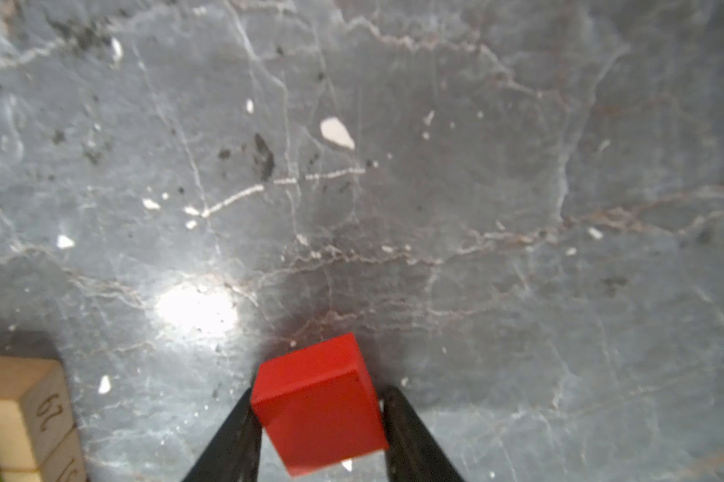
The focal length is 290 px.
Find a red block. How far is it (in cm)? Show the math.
Location: (314, 394)
Endpoints: (297, 351), (335, 463)
Size in the image = sqrt((335 - 297)^2 + (463 - 351)^2) = 118 px
Physical size: about 3.3 cm
Distance = focal length * physical size / size in the image = 290 * 3.3 / 118 = 8.1 cm
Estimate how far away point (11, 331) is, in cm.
8.7
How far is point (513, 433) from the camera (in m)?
0.101
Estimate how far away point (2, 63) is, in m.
0.066
